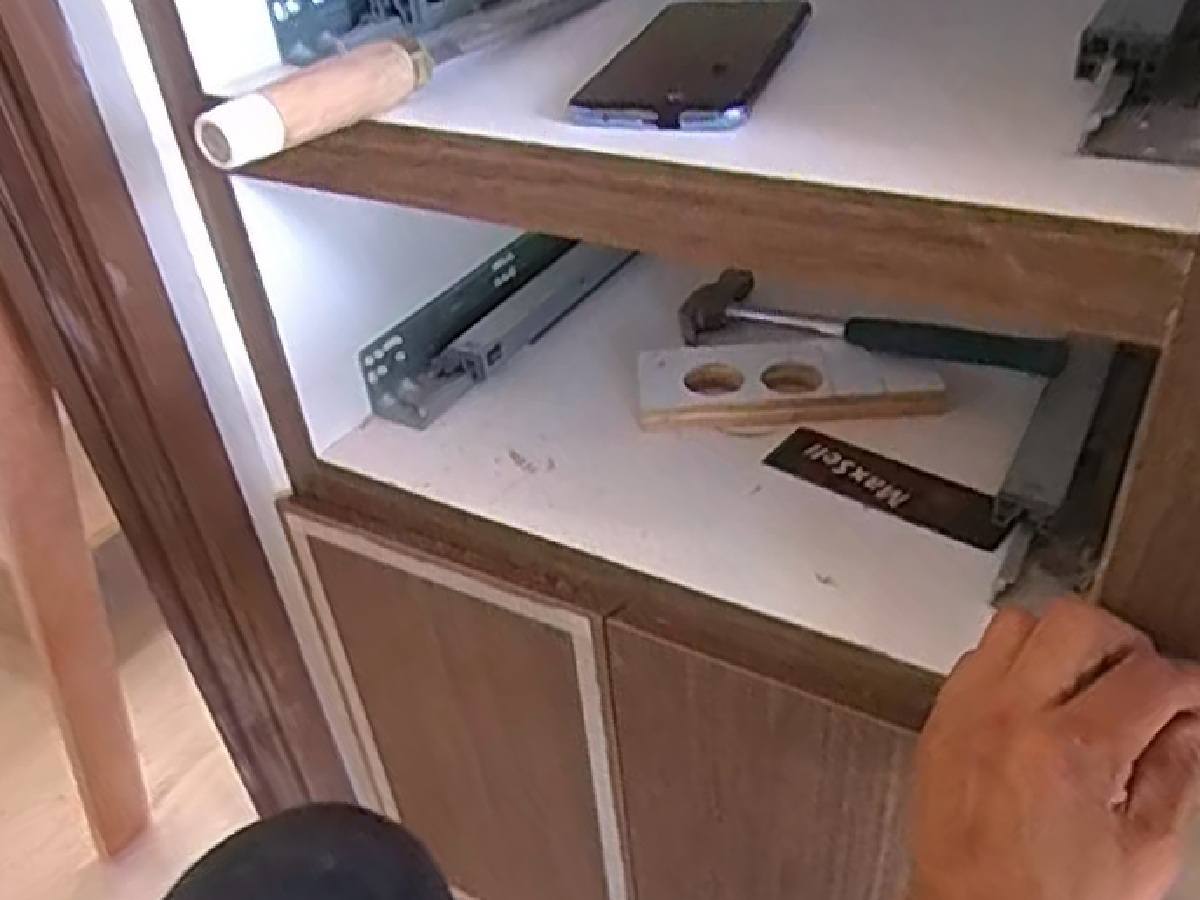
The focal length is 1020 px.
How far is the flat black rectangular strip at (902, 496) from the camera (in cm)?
55.1
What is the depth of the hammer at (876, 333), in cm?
62.3
